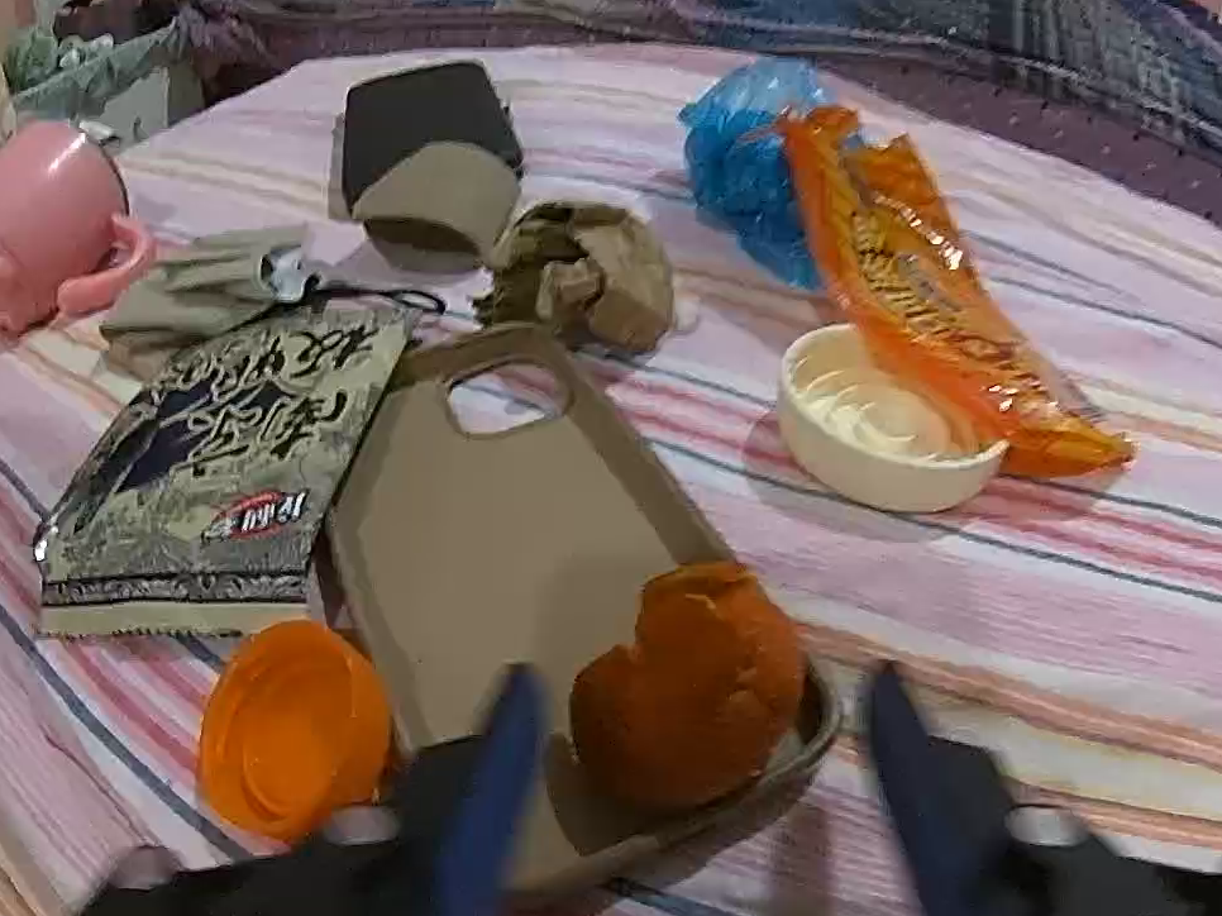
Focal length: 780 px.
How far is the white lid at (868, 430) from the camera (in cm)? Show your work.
Physical size: about 5.8 cm
Endpoints: (781, 363), (963, 504)
Apparent size = sqrt((963 - 781)^2 + (504 - 363)^2) = 230 px
Distance = focal length * physical size / apparent size = 780 * 5.8 / 230 = 19.7 cm
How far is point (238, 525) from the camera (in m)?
0.15
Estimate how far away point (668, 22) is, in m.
0.79
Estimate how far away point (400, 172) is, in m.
0.26
